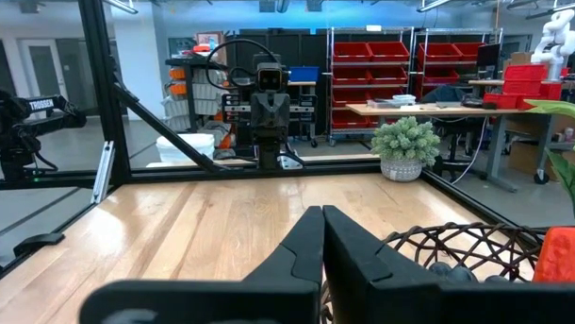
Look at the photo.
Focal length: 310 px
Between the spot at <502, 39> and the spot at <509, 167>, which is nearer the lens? The spot at <509, 167>.
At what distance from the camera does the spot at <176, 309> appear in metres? About 0.04 m.
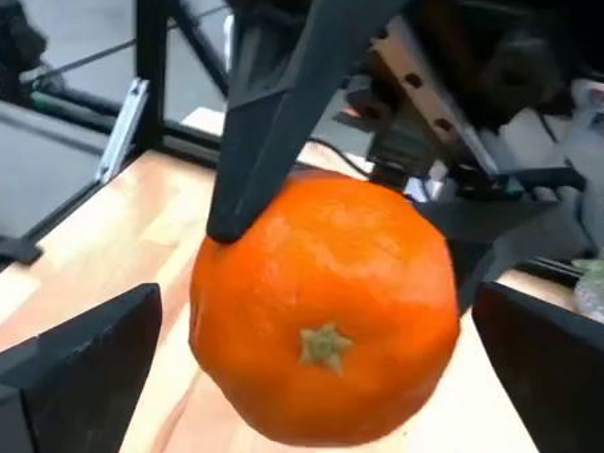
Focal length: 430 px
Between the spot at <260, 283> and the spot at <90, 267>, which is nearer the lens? The spot at <260, 283>.
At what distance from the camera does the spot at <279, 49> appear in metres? About 0.11 m.
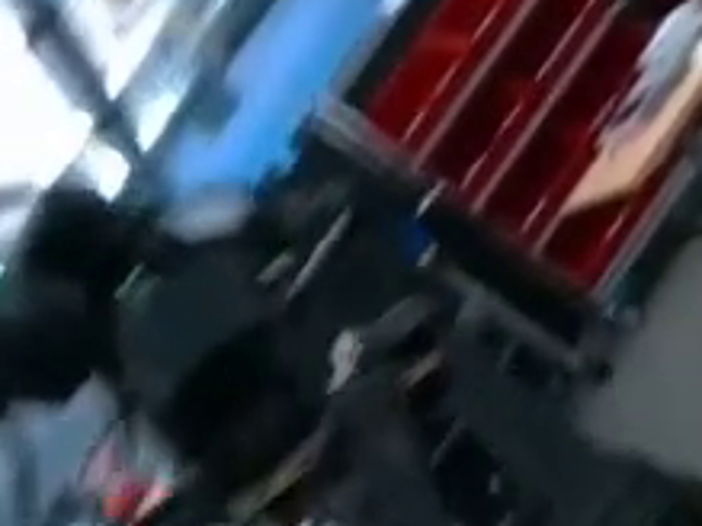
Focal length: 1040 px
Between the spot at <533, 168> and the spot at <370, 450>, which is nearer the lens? The spot at <370, 450>.
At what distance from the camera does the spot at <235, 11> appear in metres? About 4.72 m.
